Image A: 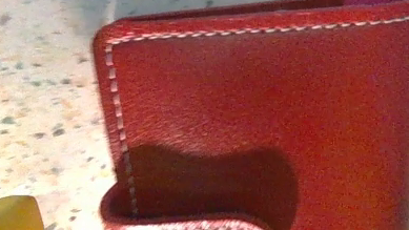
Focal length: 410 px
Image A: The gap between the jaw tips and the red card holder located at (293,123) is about 2.8 cm.
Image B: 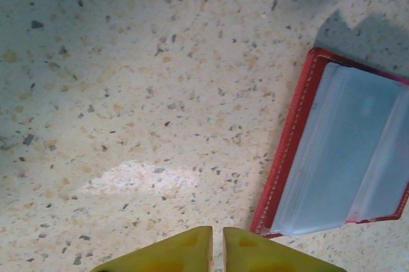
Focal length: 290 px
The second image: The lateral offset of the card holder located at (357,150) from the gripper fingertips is 7.9 cm to the right.
